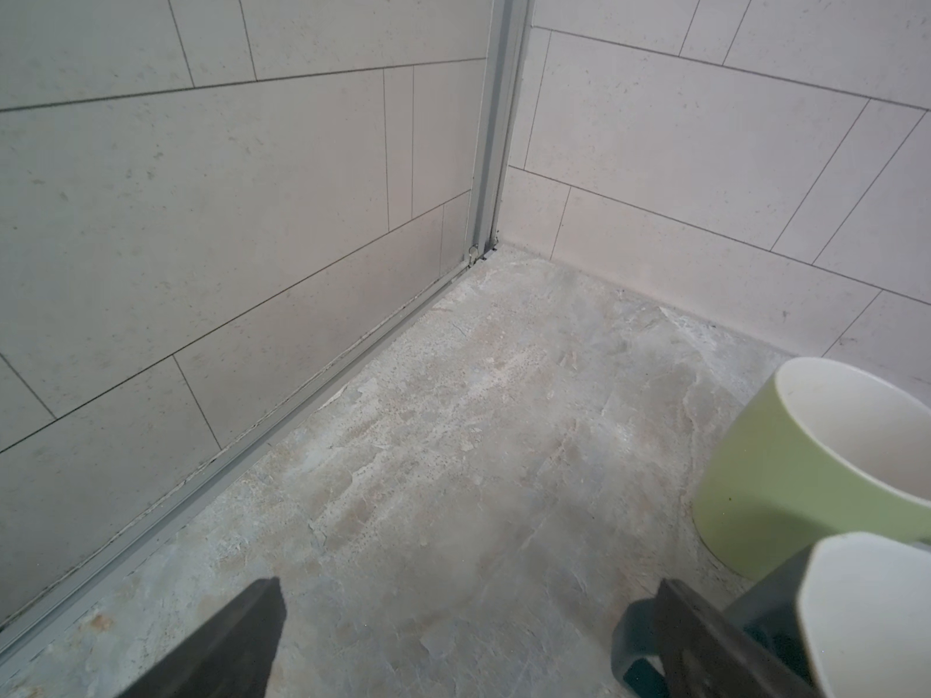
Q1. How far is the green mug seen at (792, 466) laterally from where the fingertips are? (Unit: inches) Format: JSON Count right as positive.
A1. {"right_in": 5.7}

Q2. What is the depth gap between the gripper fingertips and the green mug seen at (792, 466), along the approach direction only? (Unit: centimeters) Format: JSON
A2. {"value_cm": 7.7}

